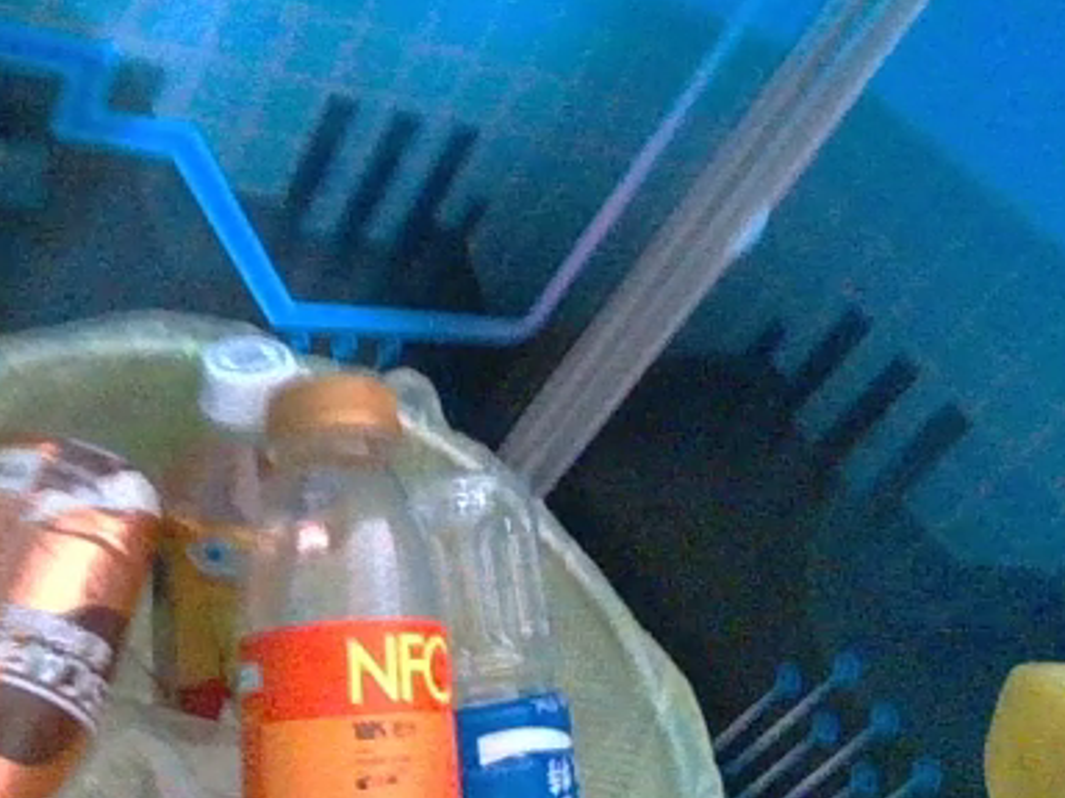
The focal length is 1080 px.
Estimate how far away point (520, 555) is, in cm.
34.3
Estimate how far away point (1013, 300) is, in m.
0.617
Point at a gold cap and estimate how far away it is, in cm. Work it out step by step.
Location: (339, 403)
Endpoints: (270, 405), (397, 405)
Span in pixels = 397 - 270 = 127 px
Actual span ~ 3.8 cm
Depth = focal length * actual span / span in pixels = 1080 * 3.8 / 127 = 32.3 cm
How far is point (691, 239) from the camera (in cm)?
76.2
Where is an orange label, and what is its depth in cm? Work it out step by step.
Location: (350, 757)
Endpoints: (246, 791), (457, 781)
Span in pixels = sqrt((457 - 246)**2 + (791 - 781)**2) = 211 px
Actual span ~ 5.4 cm
Depth = focal length * actual span / span in pixels = 1080 * 5.4 / 211 = 27.6 cm
